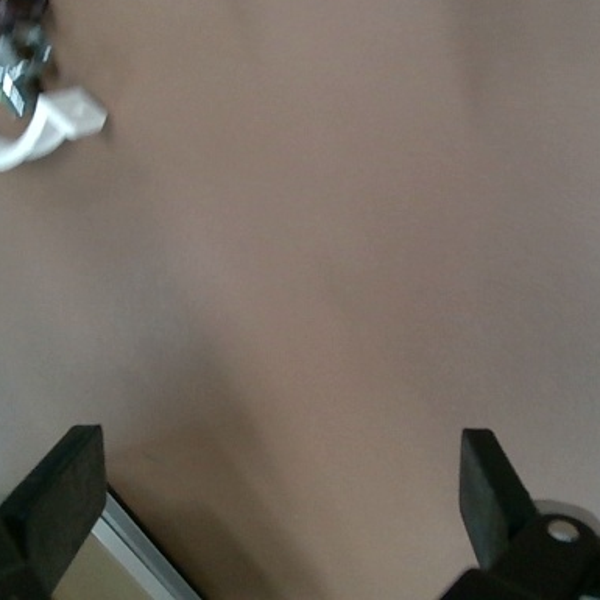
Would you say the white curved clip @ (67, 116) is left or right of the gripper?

The white curved clip @ (67, 116)? left.

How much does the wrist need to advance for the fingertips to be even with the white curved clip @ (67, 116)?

About 0.149 meters.

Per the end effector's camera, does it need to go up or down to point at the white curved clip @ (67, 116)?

It has to go up to point at the white curved clip @ (67, 116).

